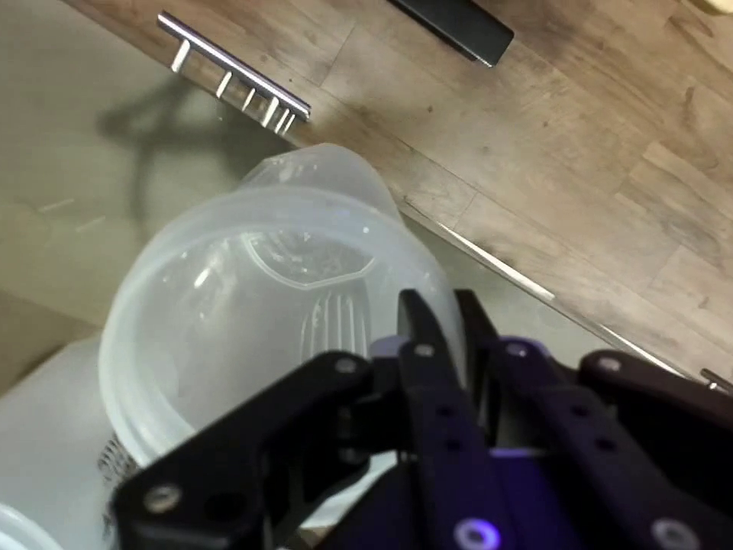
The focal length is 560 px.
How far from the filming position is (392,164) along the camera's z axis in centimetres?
122.6

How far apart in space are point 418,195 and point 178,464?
1.184 metres

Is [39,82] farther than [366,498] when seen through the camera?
Yes

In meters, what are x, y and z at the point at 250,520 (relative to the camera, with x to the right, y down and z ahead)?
(-0.018, 0.038, 0.085)

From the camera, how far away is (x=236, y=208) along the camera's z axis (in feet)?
0.488

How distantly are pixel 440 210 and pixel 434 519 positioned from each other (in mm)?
1211

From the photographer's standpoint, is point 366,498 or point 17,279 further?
point 17,279

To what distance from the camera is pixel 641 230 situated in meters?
1.342

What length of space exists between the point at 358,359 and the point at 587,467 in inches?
2.10

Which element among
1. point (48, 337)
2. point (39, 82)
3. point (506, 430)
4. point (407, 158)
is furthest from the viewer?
point (407, 158)

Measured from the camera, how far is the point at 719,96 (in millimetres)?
1297

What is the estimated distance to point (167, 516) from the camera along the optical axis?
8.0 centimetres

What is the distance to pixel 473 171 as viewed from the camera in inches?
49.28

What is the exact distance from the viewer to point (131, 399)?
16.7 cm

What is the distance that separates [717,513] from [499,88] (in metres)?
1.247

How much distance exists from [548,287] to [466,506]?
1326 millimetres

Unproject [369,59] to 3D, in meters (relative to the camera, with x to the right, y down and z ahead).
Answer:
(0.006, -0.448, 1.171)

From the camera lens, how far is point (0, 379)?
1.099ft

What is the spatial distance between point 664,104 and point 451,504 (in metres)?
1.435

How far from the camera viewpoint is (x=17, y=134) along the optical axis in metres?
0.302

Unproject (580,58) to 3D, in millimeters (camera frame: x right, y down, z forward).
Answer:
(459, -466, 1232)

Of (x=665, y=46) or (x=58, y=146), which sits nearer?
(x=58, y=146)

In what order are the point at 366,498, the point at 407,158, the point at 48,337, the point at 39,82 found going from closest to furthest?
1. the point at 366,498
2. the point at 39,82
3. the point at 48,337
4. the point at 407,158
